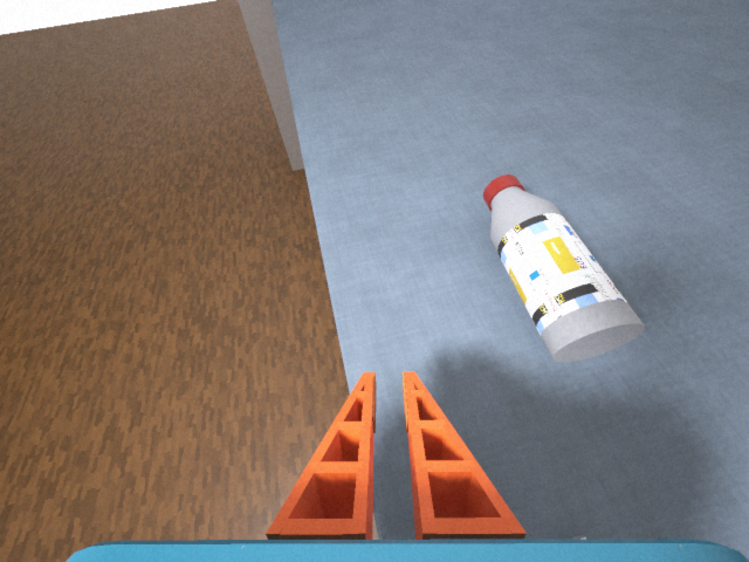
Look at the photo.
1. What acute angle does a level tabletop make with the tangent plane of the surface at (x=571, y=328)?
50 degrees
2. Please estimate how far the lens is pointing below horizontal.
55 degrees
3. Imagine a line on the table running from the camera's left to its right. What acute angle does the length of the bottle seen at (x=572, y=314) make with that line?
80 degrees
